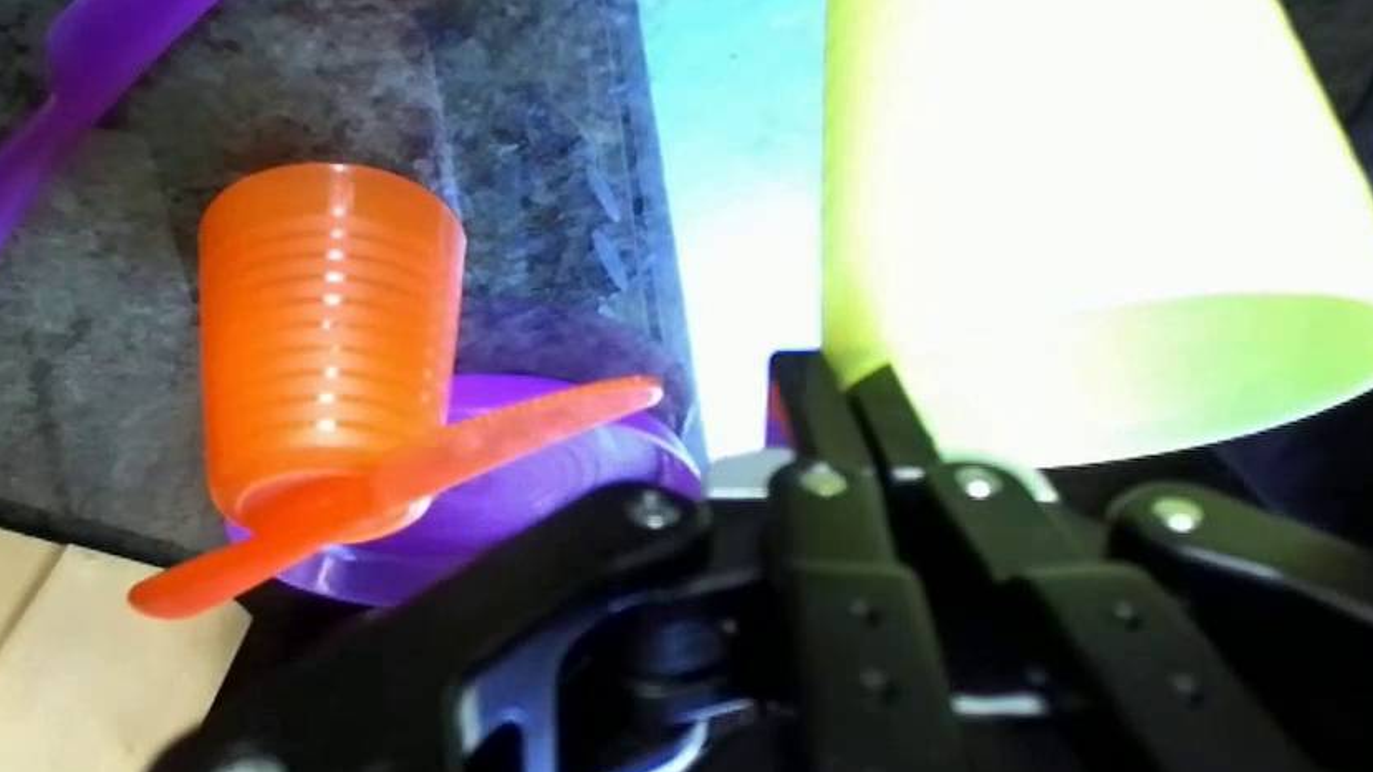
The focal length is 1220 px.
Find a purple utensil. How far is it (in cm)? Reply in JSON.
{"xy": [126, 17], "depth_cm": 27.7}
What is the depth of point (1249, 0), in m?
0.158
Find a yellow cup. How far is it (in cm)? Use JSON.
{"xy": [1113, 265], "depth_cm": 13.3}
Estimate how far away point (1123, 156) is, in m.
0.139
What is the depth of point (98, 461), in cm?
45.6
